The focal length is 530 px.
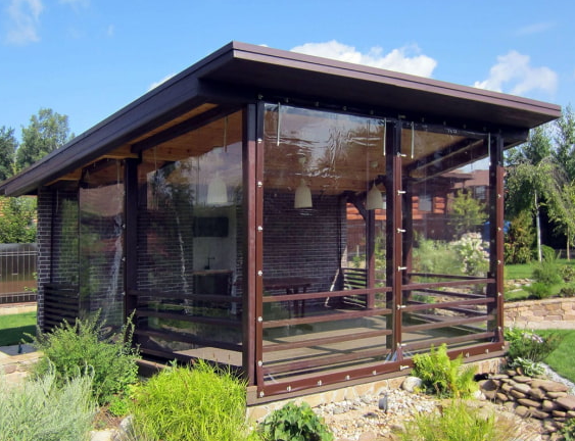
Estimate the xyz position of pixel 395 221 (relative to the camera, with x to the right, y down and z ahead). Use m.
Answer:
(1.11, 0.01, 5.41)

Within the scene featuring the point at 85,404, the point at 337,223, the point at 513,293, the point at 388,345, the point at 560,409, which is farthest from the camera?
the point at 513,293

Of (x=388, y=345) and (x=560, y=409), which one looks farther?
(x=388, y=345)

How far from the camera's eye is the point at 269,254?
7451 mm

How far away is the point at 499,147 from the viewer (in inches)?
242

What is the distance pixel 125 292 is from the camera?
234 inches

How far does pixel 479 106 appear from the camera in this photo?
5395mm

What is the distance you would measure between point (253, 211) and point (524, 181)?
17.0 meters

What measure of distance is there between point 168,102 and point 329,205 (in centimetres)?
325

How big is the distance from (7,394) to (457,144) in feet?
16.4

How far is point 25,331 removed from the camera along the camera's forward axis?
9572 mm

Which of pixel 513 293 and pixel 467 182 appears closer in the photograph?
pixel 467 182

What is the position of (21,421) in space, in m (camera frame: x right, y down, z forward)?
(-1.71, 1.29, 3.32)

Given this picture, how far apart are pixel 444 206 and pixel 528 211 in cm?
1492

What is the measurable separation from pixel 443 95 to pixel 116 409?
13.8ft

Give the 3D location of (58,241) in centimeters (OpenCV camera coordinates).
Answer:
(-345, 32, 788)

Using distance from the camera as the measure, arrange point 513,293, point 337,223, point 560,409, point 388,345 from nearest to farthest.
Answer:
point 560,409 < point 388,345 < point 337,223 < point 513,293

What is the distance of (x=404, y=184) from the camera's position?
5908 millimetres

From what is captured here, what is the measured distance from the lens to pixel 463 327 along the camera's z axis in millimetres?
6182

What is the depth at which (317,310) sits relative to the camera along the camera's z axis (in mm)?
6580

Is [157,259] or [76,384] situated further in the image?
[157,259]

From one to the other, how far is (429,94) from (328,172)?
1.64 metres

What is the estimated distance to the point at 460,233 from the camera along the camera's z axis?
621 cm
